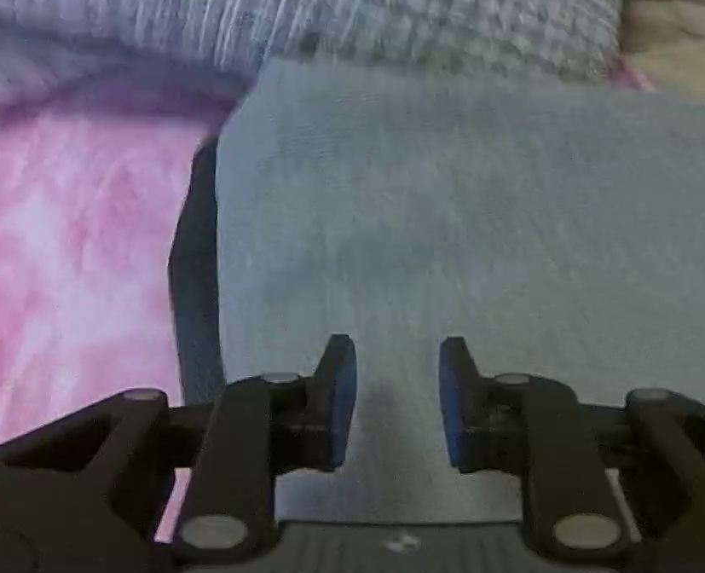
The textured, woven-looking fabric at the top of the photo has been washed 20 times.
Query: Next, the distance between the spot at (185, 182) and the spot at (549, 236). (in mm) A rough figure will do.
Result: Approx. 184mm.
Query: What is the depth separation between the spot at (331, 164) and the spot at (185, 182), the farther of the two (mm)? A rough figure will do.
Result: Approx. 73mm.
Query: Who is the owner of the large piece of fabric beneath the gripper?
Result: The photo cannot tell that.
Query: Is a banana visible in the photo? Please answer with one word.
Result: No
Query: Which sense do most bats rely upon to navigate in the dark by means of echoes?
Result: Most bats rely upon their hearing to navigate by means of echoes.
Query: How far does the camera sit from the spot at (255, 288) (mm)? A rough figure will do.
Result: Approx. 217mm.
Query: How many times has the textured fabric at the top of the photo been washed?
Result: 20 times.
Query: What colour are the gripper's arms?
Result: The gripper's arms are black.
Query: From this vantage point, how far off is the spot at (549, 236) (mm)? A rough figure will do.
Result: Approx. 227mm.
